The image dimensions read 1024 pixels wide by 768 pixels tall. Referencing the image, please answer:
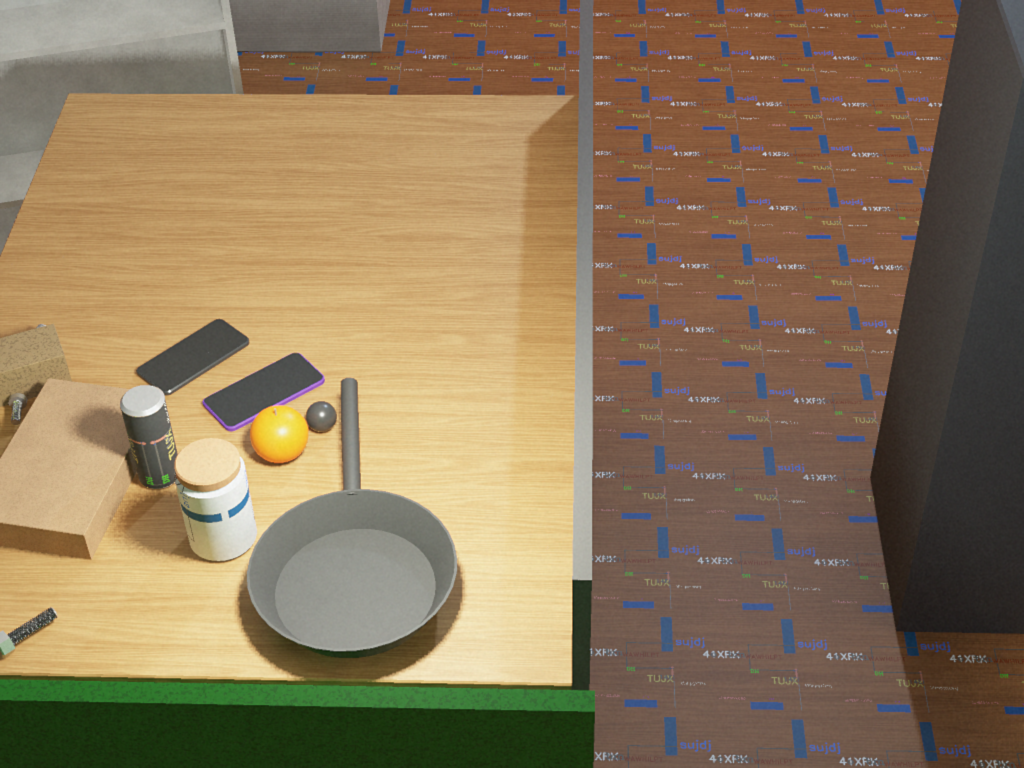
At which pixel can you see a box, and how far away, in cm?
[65, 470], 197.2 cm

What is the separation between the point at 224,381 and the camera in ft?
7.04

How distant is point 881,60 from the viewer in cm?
393.4

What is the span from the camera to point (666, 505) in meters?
2.90

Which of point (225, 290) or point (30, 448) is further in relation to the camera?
point (225, 290)

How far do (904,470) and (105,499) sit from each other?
1.31m

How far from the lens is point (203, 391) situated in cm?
213.4

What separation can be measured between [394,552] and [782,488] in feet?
3.87

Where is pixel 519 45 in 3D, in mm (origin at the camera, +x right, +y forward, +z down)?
(19, 4016, -837)

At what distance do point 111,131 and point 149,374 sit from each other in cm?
59.6

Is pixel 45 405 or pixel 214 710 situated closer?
pixel 214 710

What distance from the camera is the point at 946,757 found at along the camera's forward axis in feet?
8.22

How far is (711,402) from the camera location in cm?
308.6

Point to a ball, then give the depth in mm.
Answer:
(321, 416), 2047 mm

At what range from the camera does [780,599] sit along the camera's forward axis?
273.8 centimetres

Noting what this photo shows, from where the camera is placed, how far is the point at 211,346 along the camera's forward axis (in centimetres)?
218.6

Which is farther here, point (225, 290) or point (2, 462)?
point (225, 290)

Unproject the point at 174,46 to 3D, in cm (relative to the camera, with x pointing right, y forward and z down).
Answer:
(-64.3, 309.2, -64.3)

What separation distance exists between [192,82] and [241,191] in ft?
2.59
